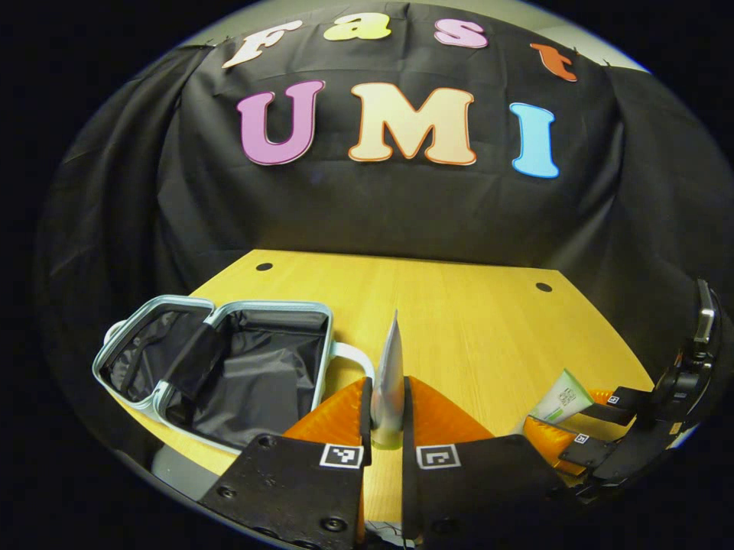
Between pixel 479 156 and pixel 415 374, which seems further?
pixel 479 156

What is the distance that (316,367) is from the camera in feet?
1.151

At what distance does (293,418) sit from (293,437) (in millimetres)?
254

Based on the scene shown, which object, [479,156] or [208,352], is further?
[479,156]

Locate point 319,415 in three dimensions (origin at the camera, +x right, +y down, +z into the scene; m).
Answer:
(-0.023, 0.071, 0.091)

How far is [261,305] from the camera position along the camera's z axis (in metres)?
0.407

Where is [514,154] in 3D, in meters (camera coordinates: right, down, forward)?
(0.390, -0.381, 0.503)

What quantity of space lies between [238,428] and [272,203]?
2.225ft

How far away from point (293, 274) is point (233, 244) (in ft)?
1.126

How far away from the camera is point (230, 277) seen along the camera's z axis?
2.141 feet

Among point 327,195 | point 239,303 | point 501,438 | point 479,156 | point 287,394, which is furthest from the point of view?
point 327,195

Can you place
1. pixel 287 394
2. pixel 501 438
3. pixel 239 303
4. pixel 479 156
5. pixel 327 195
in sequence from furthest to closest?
1. pixel 327 195
2. pixel 479 156
3. pixel 239 303
4. pixel 287 394
5. pixel 501 438

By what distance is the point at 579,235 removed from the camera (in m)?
0.530

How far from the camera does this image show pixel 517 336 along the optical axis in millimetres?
410

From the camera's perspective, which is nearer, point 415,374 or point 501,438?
point 501,438

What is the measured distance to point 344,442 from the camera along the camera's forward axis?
7.0cm

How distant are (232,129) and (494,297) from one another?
0.957 m

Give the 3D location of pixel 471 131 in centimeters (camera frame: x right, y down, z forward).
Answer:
(26.0, -43.3, 49.3)

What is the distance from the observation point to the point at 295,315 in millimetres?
405

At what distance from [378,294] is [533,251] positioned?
0.522 m

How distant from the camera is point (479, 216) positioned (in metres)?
0.625

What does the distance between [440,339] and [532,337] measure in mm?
205

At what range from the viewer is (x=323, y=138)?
562mm
